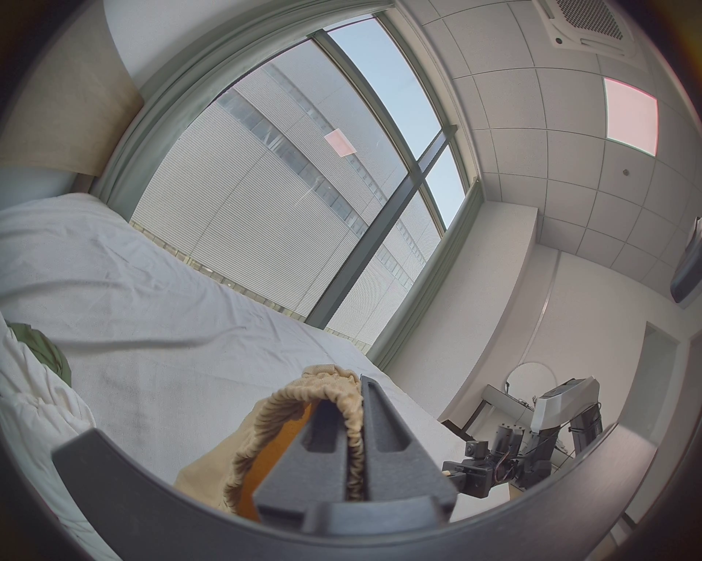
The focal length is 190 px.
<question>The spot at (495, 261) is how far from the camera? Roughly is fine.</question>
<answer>187 cm</answer>
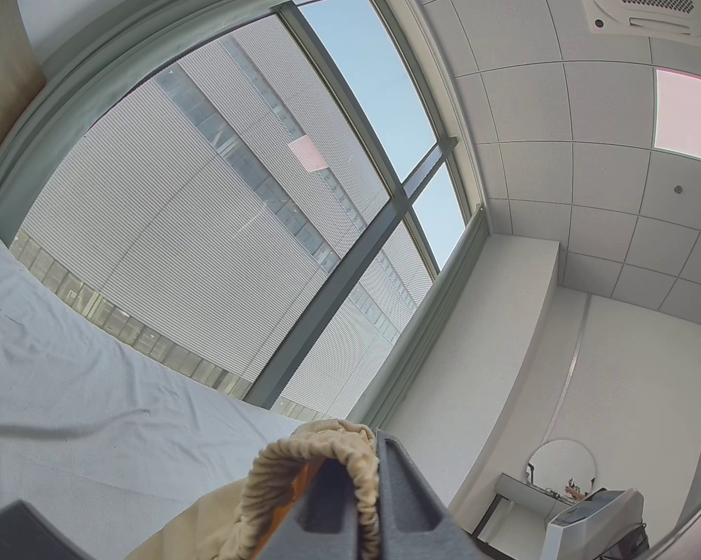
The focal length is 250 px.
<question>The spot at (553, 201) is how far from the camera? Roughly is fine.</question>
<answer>183 cm</answer>
